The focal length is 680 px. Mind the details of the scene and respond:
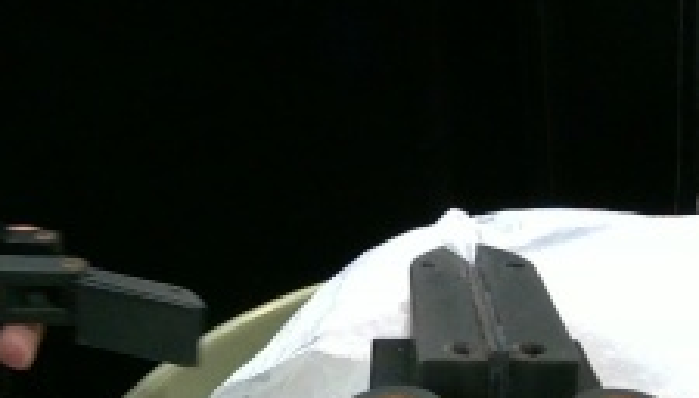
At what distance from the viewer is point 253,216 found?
1360 mm

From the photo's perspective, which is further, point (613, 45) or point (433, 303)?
point (613, 45)

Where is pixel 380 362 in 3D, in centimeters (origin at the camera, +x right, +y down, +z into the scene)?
(0.4, 2.2, 9.1)

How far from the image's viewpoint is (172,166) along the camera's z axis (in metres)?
1.251

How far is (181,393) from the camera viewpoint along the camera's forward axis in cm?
24.9

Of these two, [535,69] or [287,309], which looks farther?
[535,69]

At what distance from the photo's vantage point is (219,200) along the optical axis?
131.2cm

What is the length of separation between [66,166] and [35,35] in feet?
0.671

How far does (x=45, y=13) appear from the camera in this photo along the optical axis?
108.1cm

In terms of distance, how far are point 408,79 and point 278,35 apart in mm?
322

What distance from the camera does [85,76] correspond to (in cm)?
113.7

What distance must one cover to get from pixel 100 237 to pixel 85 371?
0.246m

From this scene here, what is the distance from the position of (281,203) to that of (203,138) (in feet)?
0.691

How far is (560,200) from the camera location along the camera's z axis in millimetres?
1629

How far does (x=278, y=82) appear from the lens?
131.4 centimetres

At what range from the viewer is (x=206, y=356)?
258 millimetres

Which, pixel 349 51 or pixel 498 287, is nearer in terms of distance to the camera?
pixel 498 287

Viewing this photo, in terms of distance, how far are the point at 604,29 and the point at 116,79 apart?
38.52 inches

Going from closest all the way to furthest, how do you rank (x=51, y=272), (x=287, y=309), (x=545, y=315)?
(x=545, y=315) → (x=51, y=272) → (x=287, y=309)

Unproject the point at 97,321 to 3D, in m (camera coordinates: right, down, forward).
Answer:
(-0.079, 0.039, 0.219)

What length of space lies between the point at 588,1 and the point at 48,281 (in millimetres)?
1439

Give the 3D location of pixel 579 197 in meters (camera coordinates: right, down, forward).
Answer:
(0.557, -0.003, 1.600)

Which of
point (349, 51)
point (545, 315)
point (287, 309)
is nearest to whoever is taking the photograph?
point (545, 315)
